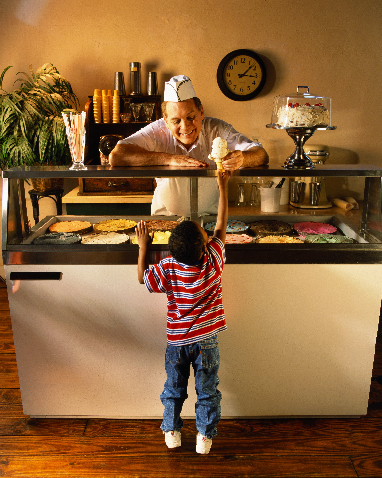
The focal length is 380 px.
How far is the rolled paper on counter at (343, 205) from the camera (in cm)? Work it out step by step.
Opposite edges: (332, 199), (352, 208)
Real span ≈ 20.4 cm
Apparent span = √((352 − 332)² + (208 − 199)²) = 22 px
Depth = focal length × real span / apparent span = 380 × 20.4 / 22 = 352.4 cm
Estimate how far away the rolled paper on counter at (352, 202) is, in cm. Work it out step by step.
Opposite edges: (346, 196), (358, 208)
Real span ≈ 15.9 cm
Apparent span = √((358 − 346)² + (208 − 196)²) = 17 px
Depth = focal length × real span / apparent span = 380 × 15.9 / 17 = 355.4 cm
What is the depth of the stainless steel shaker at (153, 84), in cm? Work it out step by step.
Opposite edges: (153, 71), (153, 95)
Real span ≈ 21.1 cm
Apparent span = 95 − 71 = 24 px
Depth = focal length × real span / apparent span = 380 × 21.1 / 24 = 334.1 cm
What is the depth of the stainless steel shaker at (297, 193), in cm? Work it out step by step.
Opposite edges: (297, 180), (296, 202)
Real span ≈ 19.8 cm
Apparent span = √((297 − 296)² + (202 − 180)²) = 22 px
Depth = focal length × real span / apparent span = 380 × 19.8 / 22 = 342.0 cm
